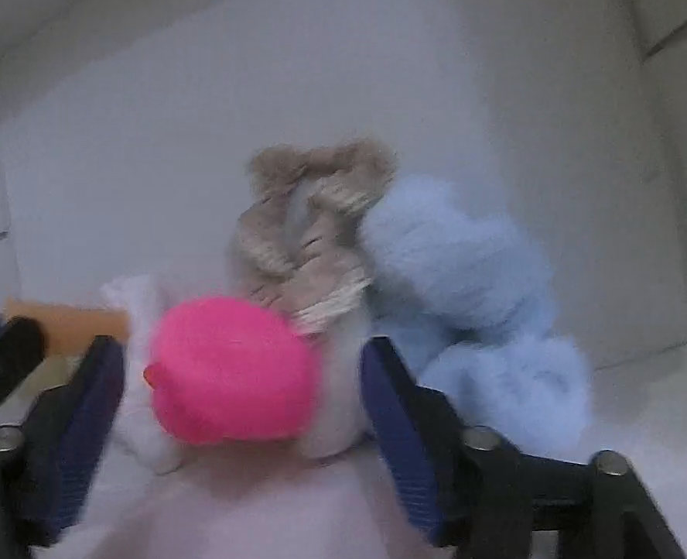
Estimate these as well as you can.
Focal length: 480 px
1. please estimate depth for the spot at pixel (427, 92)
Close to 15.8 cm.
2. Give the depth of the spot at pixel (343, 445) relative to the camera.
Around 14.5 cm.
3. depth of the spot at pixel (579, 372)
The depth is 12.0 cm.
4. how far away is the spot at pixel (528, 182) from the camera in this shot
Maybe 15.5 cm.
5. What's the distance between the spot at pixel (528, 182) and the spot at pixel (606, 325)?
Roughly 5.9 cm in a straight line.
